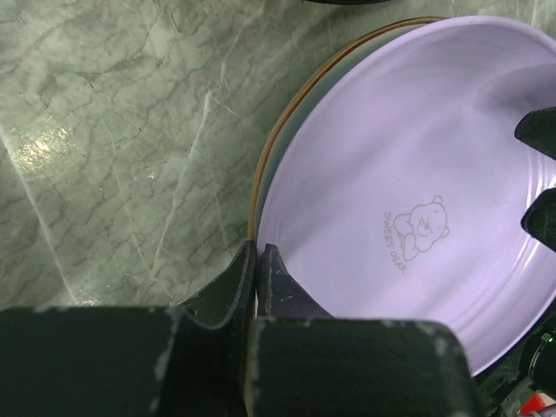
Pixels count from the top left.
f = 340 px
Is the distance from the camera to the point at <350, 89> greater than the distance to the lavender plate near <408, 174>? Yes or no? no
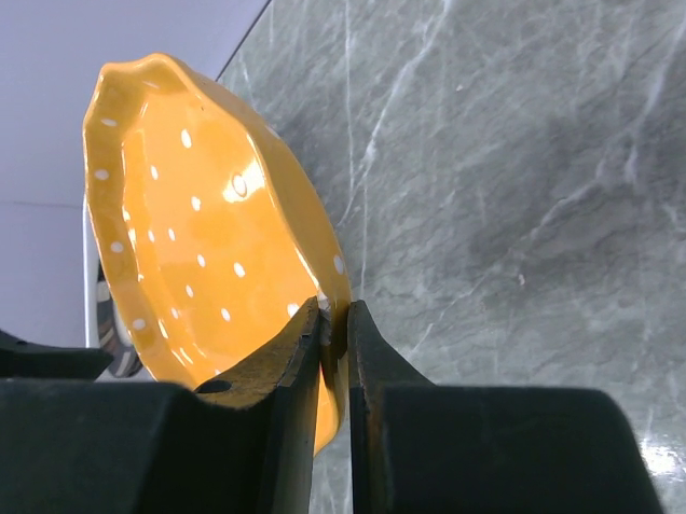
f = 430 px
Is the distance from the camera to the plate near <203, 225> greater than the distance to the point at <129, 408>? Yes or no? yes
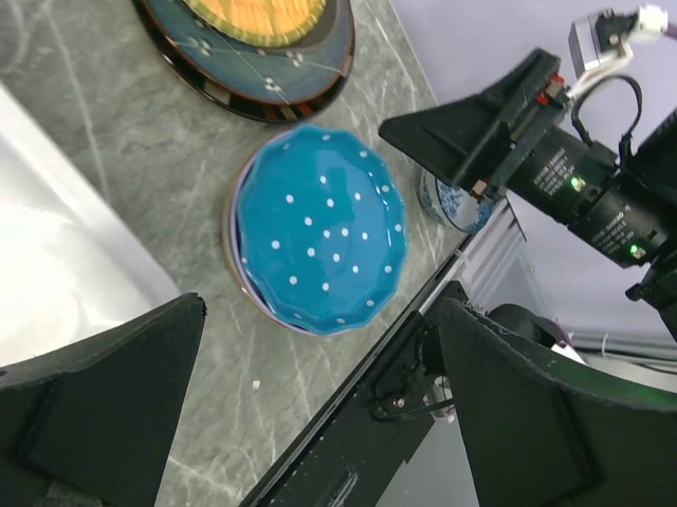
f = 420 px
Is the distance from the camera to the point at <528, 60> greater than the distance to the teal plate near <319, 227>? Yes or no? no
